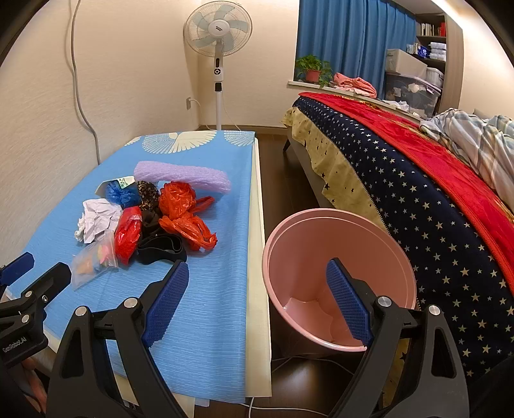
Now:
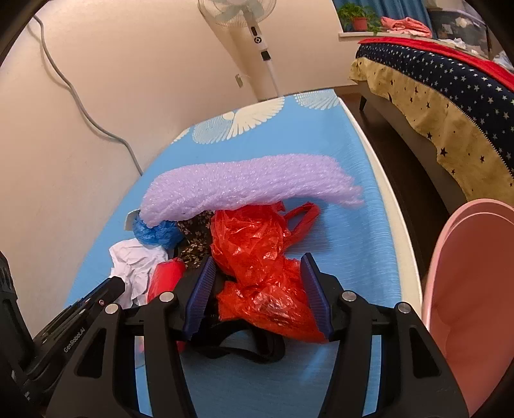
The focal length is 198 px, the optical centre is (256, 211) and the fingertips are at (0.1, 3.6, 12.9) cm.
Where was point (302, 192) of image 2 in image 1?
[204, 181]
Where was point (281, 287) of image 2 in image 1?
[188, 220]
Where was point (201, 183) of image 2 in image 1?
[160, 169]
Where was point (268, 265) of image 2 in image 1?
[184, 209]
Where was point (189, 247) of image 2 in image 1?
[142, 204]
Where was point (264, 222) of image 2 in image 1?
[185, 192]
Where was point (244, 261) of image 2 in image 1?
[174, 204]
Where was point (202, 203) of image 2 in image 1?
[163, 175]
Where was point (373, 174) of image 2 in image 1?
[249, 186]
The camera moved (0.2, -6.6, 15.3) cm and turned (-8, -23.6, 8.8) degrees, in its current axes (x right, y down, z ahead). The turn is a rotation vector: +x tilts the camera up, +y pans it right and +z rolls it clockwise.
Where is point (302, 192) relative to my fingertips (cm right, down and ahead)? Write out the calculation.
Same point in image 1: (204, 181)
Lens distortion: small
Without the rotation = (204, 181) rotated by (8, 23.6, -8.8) degrees = (280, 155)
Shift in y = 155 - 192 = -37 px
Pixels from centre = 155 - 211 = -56 px
Depth = (focal length * move down - pixels from centre * move ahead) / shift = (198 * (-6.6) - (-56) * 15.3) / (-37) = (-1306.8 - (-856.8)) / (-37) = -450 / (-37) = 12.2 cm
Right of the camera = (x - centre x) * depth / focal length = (302 - 256) * 12.2 / 198 = 2.8 cm
Down from the camera = (y - centre y) * depth / focal length = (192 - 211) * 12.2 / 198 = -1.2 cm
Offset = (right, down, depth) - fingertips = (2.8, -1.2, 12.2) - (0.1, 3.6, 12.9) = (2.7, -4.8, -0.7) cm
If I closed now, would that point be between the fingertips? no
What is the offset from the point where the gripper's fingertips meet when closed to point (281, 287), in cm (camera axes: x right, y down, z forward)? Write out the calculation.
Same point in image 1: (188, 220)
Lens distortion: small
Without the rotation = (188, 220) rotated by (8, 23.6, -8.8) degrees = (272, 196)
Shift in y = 196 - 287 = -91 px
Pixels from centre = 196 - 211 = -15 px
Depth = (focal length * move down - pixels from centre * move ahead) / shift = (198 * (-6.6) - (-15) * 15.3) / (-91) = (-1306.8 - (-229.5)) / (-91) = -1077.3 / (-91) = 11.8 cm
Right of the camera: about 1.6 cm
Down from the camera: about 4.8 cm
Offset = (right, down, depth) - fingertips = (1.6, 4.8, 11.8) - (0.1, 3.6, 12.9) = (1.5, 1.2, -1.1) cm
If I closed now, would that point be between the fingertips? yes
